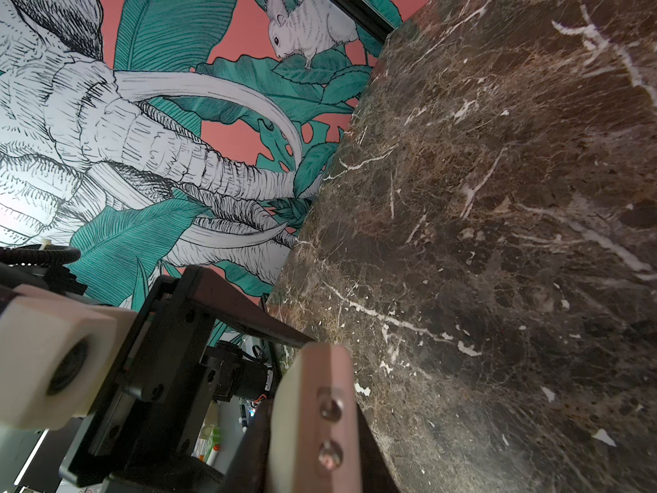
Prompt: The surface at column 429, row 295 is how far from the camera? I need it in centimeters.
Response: 28.9 centimeters

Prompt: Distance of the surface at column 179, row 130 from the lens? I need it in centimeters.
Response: 64.0 centimeters

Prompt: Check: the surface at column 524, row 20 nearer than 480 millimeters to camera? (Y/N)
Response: Y

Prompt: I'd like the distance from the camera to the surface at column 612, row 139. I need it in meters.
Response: 0.209 meters

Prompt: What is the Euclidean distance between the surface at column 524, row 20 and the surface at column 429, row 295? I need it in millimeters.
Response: 298 millimeters

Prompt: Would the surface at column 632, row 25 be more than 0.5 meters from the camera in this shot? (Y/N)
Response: N

